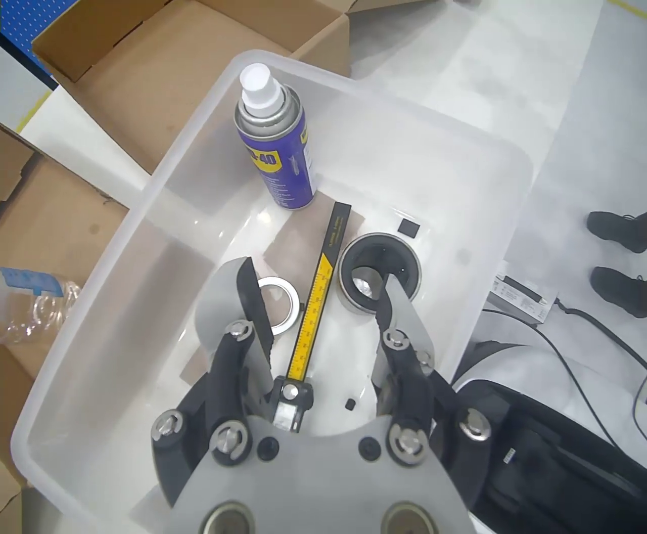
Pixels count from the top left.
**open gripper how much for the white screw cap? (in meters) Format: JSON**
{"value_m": 0.021}

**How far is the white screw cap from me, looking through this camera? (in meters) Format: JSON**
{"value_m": 0.127}

